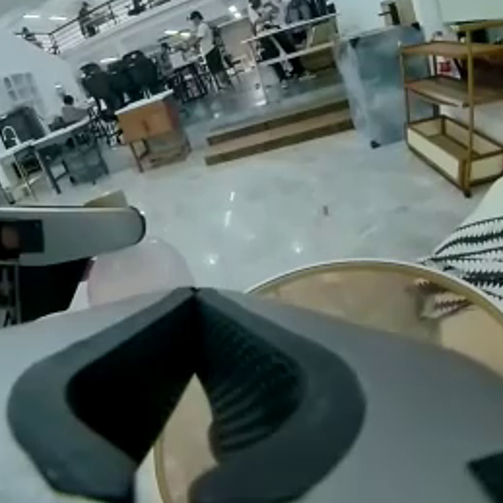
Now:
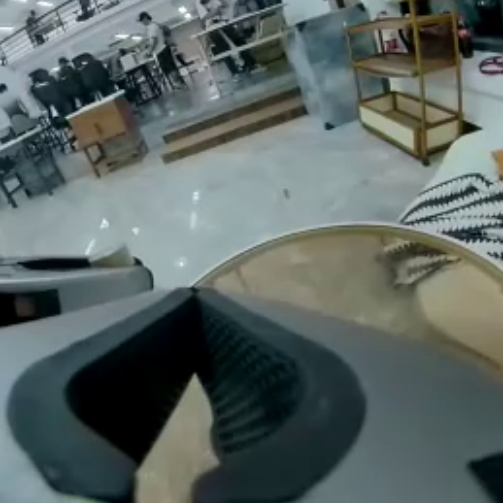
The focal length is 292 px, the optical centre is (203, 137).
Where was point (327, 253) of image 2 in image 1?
[361, 285]
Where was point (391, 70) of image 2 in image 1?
[441, 97]
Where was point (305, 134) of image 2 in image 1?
[350, 150]
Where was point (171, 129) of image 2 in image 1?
[216, 131]
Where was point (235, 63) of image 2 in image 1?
[284, 68]
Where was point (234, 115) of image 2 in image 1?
[279, 123]
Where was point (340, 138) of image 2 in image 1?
[385, 159]
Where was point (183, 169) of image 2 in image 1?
[225, 173]
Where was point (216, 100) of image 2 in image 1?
[262, 105]
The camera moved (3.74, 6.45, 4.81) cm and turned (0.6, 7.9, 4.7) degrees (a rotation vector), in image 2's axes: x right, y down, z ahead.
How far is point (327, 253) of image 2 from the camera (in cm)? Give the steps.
Same point in image 1: (361, 285)
Lens distortion: too large to triangulate
Depth by eye: about 51.4 cm
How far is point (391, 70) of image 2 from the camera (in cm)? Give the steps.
Same point in image 1: (441, 97)
Lens distortion: too large to triangulate
Depth by eye: about 125.9 cm
